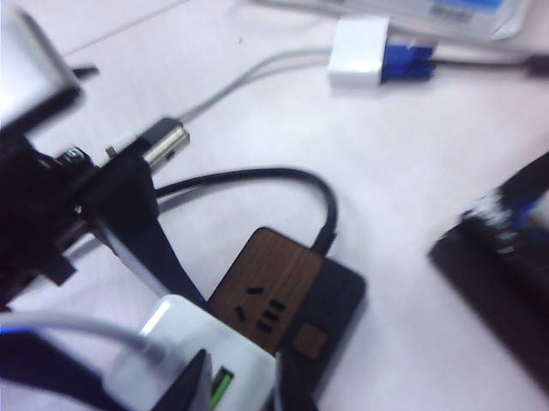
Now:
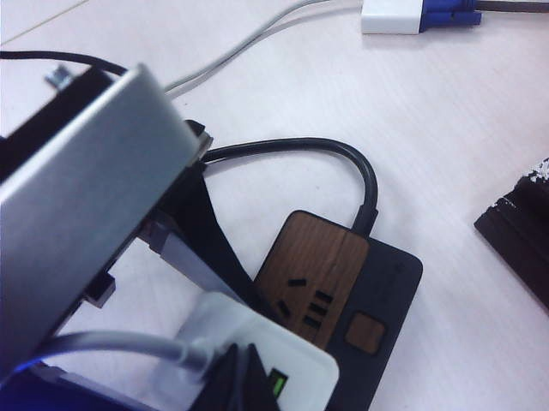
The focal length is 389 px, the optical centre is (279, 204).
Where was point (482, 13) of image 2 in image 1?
[434, 68]
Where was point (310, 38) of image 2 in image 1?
[285, 87]
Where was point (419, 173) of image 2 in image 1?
[378, 205]
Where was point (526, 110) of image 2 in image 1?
[473, 153]
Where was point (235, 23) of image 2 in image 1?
[218, 72]
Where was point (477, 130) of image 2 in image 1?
[430, 169]
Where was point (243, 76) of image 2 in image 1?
[223, 117]
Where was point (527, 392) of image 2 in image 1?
out of view
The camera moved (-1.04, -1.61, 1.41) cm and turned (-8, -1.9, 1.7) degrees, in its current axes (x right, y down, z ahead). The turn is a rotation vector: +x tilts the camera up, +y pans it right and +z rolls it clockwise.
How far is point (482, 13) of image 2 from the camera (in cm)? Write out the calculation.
In image 1: (434, 68)
Lens distortion: small
With the camera's turn undone = (434, 68) rotated by (8, 1.9, -1.7) degrees = (454, -4)
Shift in x = 454 - 482 = -28 px
Pixels from centre = 454 - 279 = 175 px
Depth = (focal length · move right - pixels from centre · move ahead) / shift = (389 · (-1.04) - 175 · 1.41) / (-28) = (-404.56 - 246.75) / (-28) = -651.31 / (-28) = 23.3 cm
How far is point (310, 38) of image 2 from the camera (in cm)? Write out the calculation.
In image 1: (285, 87)
Lens distortion: small
With the camera's turn undone = (285, 87) rotated by (8, 1.9, -1.7) degrees = (294, 24)
Shift in x = 294 - 310 = -16 px
Pixels from centre = 294 - 279 = 15 px
Depth = (focal length · move right - pixels from centre · move ahead) / shift = (389 · (-1.04) - 15 · 1.41) / (-16) = (-404.56 - 21.15) / (-16) = -425.71 / (-16) = 26.6 cm
